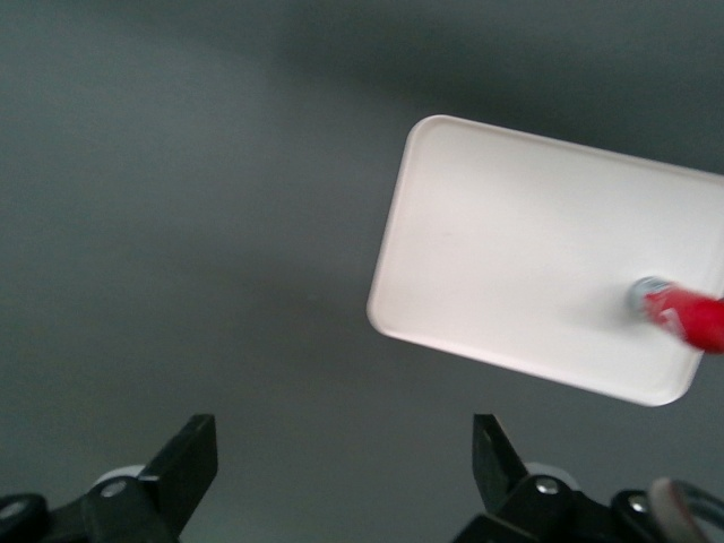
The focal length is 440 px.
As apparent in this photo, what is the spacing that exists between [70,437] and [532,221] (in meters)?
0.679

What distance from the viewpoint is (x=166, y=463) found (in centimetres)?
11.2

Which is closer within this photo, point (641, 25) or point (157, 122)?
point (641, 25)

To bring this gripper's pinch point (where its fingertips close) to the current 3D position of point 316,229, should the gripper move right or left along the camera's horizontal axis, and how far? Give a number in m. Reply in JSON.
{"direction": "left", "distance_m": 0.051}

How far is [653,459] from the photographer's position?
51.7 cm

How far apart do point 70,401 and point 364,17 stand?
625mm

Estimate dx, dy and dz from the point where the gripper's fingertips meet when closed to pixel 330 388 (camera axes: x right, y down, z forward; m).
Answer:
(-0.036, 0.093, 0.393)

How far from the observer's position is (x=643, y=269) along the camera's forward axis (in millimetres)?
487

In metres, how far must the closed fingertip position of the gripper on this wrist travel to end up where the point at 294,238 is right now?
0.387

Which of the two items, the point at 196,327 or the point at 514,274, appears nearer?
the point at 514,274

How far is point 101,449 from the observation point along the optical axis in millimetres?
604

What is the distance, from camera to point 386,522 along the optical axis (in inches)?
22.36

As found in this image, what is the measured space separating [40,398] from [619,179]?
0.794m

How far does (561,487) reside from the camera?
9.3cm

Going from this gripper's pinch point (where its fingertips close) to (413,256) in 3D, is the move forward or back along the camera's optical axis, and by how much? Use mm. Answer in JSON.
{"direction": "forward", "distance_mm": 356}

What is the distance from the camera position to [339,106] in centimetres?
49.3

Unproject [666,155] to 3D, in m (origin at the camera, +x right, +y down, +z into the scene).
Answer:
(0.326, -0.127, 0.469)

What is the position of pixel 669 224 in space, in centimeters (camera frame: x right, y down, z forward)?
(33.4, -5.3, 47.7)

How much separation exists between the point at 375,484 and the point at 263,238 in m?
0.346

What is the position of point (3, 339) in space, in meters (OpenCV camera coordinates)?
(-0.499, 0.093, 0.593)

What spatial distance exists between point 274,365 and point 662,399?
466mm

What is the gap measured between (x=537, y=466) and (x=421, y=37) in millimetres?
515

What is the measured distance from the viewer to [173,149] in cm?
52.3

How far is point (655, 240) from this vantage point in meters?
0.481

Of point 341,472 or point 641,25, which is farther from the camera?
point 341,472
